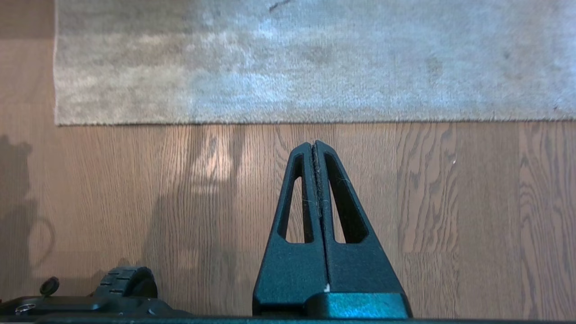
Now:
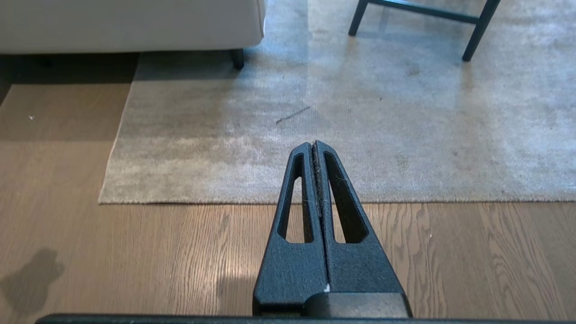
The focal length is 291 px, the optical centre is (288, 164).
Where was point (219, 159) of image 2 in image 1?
[197, 65]
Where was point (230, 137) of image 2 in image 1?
[208, 32]
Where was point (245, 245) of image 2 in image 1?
[237, 172]
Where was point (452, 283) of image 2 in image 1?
[469, 214]
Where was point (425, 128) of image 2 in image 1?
[472, 17]
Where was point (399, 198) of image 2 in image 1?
[424, 116]
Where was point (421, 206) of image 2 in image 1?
[449, 126]
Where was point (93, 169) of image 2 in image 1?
[38, 80]
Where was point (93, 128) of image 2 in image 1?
[20, 19]
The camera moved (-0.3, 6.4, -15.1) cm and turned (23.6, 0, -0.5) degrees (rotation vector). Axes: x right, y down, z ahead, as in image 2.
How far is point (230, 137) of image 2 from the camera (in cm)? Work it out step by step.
In image 1: (208, 32)
Lens distortion: small
Without the rotation = (208, 32) rotated by (-23.6, 0, 0.5) degrees = (216, 159)
Shift in y = 159 − 137 = 22 px
Pixels from centre = 159 − 164 = -5 px
Depth = (focal length × move down − pixels from centre × move ahead) / shift = (291 × 6.4 − (-5) × (-15.1)) / 22 = (1862.4 − 75.5) / 22 = 1786.9 / 22 = 81.2 cm
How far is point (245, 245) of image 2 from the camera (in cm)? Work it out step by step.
In image 1: (237, 172)
Lens distortion: small
Without the rotation = (237, 172) rotated by (-23.6, 0, 0.5) degrees = (231, 300)
Shift in y = 300 − 245 = 55 px
Pixels from centre = 300 − 164 = 136 px
Depth = (focal length × move down − pixels from centre × move ahead) / shift = (291 × 6.4 − 136 × (-15.1)) / 55 = (1862.4 − (-2053.6)) / 55 = 3916 / 55 = 71.2 cm
